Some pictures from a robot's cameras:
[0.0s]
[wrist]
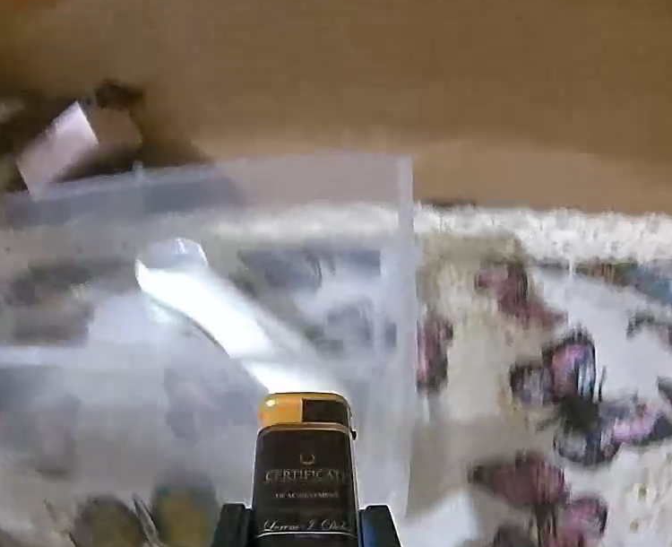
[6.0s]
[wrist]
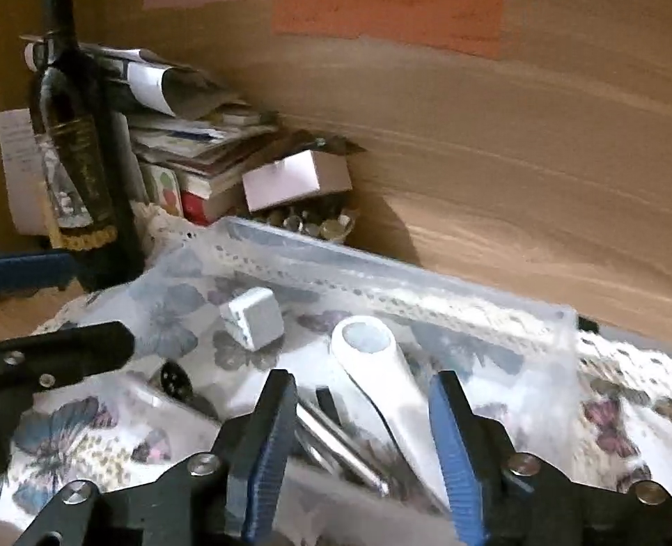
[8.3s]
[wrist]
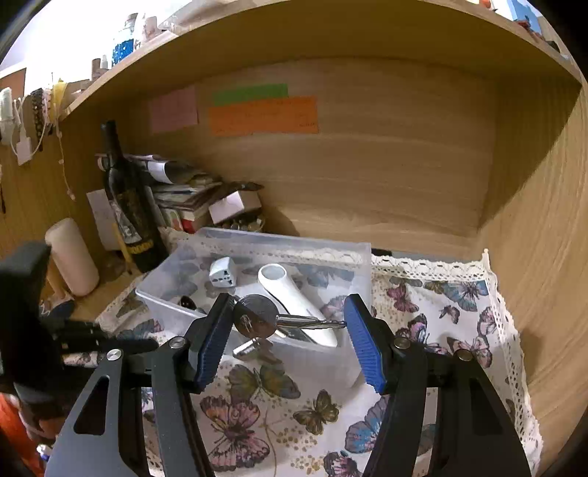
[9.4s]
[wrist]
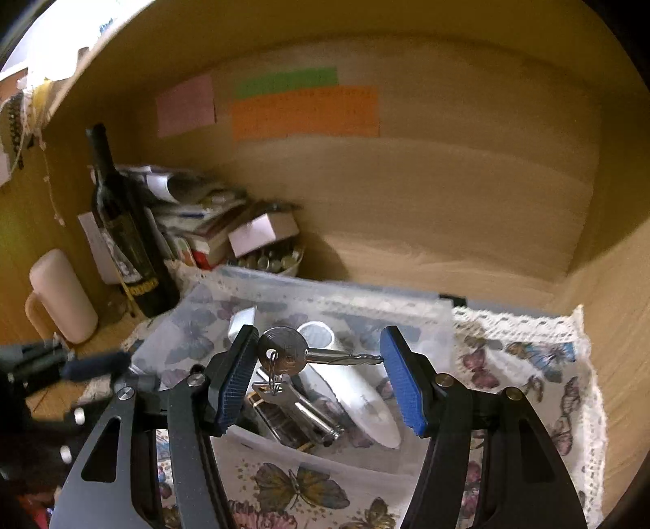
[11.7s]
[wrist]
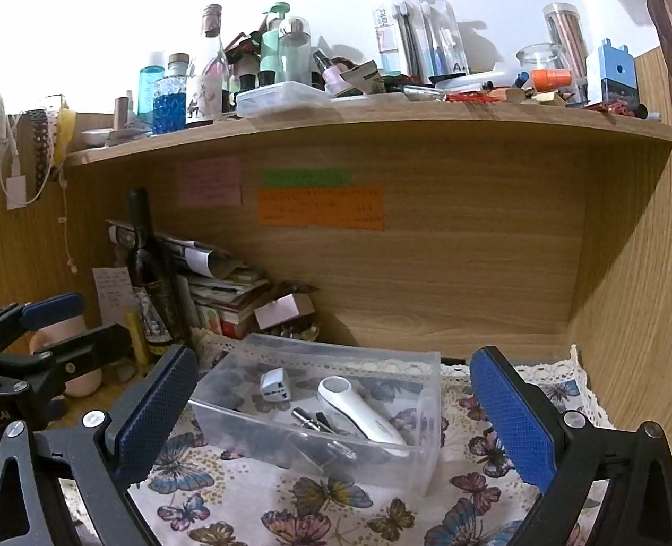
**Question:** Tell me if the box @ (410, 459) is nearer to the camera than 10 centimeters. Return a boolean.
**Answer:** False

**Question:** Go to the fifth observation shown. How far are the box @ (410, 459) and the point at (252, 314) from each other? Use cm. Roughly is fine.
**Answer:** Approximately 34 centimeters

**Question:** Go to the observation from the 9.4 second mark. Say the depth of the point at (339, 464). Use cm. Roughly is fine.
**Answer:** Approximately 11 centimeters

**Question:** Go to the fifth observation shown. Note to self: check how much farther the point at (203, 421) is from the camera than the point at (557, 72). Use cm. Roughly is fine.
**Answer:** Approximately 10 centimeters

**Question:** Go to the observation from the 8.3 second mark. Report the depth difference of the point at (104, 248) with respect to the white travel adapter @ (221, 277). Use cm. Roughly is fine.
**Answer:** Approximately 9 centimeters

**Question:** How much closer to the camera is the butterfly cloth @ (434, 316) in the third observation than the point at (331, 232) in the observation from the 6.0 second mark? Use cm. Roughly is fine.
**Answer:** 11 centimeters

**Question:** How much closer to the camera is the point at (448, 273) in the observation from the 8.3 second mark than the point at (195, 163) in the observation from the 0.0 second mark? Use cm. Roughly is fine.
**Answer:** 13 centimeters

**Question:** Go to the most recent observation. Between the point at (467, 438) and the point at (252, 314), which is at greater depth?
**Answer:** The point at (252, 314)

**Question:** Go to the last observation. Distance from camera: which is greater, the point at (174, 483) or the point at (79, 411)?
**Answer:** The point at (79, 411)

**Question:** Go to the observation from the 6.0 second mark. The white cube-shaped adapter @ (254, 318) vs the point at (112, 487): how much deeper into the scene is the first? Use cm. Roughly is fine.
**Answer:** Approximately 8 centimeters

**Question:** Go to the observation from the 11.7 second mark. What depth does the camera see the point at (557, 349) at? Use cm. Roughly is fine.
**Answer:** Approximately 45 centimeters

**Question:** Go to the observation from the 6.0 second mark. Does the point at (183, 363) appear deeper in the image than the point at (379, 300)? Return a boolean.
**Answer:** False

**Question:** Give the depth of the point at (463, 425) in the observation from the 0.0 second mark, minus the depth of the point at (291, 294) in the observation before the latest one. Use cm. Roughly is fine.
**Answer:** -10 centimeters

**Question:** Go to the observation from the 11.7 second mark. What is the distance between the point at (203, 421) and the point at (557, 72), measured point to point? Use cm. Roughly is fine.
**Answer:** Approximately 50 centimeters

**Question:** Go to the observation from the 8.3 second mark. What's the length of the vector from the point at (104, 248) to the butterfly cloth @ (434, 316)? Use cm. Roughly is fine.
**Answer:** Approximately 65 centimeters

